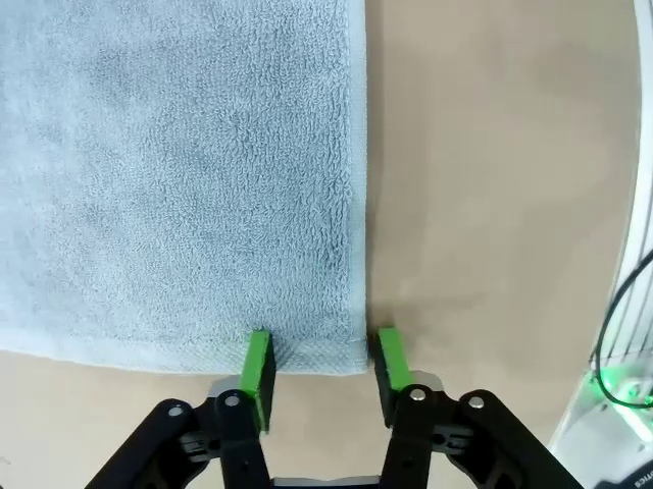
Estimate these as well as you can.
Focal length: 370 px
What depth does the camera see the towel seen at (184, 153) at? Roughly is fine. 13 cm
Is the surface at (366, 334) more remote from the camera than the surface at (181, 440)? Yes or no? yes
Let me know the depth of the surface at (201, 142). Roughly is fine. 13 cm
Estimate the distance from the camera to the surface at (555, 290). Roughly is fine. 14 cm
